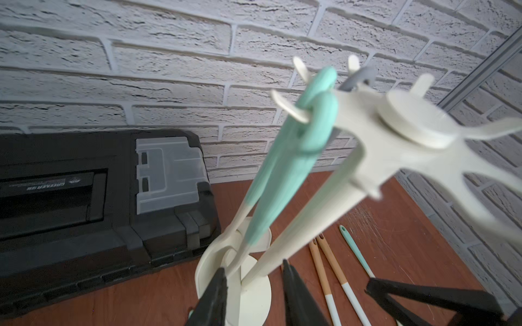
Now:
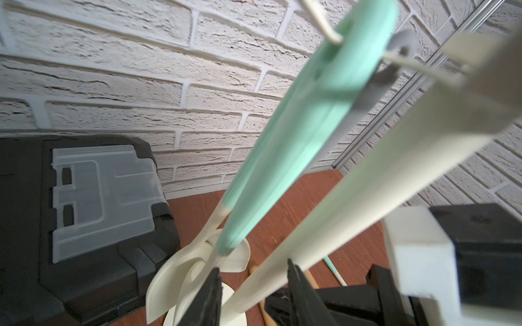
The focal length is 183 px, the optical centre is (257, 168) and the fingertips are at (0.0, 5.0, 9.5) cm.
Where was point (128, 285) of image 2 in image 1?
[181, 240]
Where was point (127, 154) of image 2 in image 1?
[182, 144]
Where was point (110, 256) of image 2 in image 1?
[170, 216]
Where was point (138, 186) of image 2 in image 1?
[189, 168]
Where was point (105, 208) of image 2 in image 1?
[167, 182]
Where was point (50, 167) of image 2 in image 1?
[135, 152]
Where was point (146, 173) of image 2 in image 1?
[195, 159]
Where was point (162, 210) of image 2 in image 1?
[205, 187]
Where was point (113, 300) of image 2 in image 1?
[171, 248]
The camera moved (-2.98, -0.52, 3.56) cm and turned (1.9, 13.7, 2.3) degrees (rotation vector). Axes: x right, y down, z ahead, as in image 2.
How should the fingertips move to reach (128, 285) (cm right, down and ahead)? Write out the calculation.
In image 1: (181, 240)
Lens distortion: small
Without the rotation = (181, 240) rotated by (-1.9, -13.7, -2.3) degrees = (125, 263)
Parallax in y = 263 - 285 = -22 px
Pixels from centre = 263 - 168 = 95 px
Depth = (focal length * move down - pixels from centre * move ahead) / parallax = (183 * (-0.52) - 95 * 3.56) / (-22) = (-95.16 - 338.2) / (-22) = -433.36 / (-22) = 19.7 cm
Right of the camera: about -13.8 cm
Down from the camera: about 11.8 cm
Offset = (right, down, depth) - fingertips = (-13.8, 11.8, 19.7) - (0.0, 5.0, 9.5) = (-13.8, 6.8, 10.2) cm
If I closed now, would that point be between the fingertips? no
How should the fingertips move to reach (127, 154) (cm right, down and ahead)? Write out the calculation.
In image 1: (182, 144)
Lens distortion: small
Without the rotation = (182, 144) rotated by (-1.9, -13.7, -2.3) degrees = (124, 152)
Parallax in x = 124 - 127 = -3 px, too small to triangulate
Depth: about 24.8 cm
Right of the camera: about -17.6 cm
Down from the camera: about -1.7 cm
Offset = (right, down, depth) - fingertips = (-17.6, -1.7, 24.8) - (0.0, 5.0, 9.5) = (-17.6, -6.7, 15.3) cm
If I closed now, would that point be between the fingertips? no
